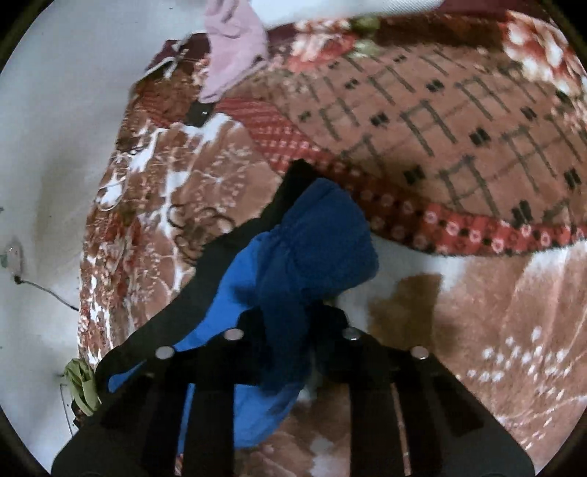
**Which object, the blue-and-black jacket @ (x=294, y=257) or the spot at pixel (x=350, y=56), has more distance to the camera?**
the spot at pixel (x=350, y=56)

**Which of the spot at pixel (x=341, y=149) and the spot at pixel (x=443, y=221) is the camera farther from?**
the spot at pixel (x=341, y=149)

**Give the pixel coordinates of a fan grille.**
no fan grille in this image

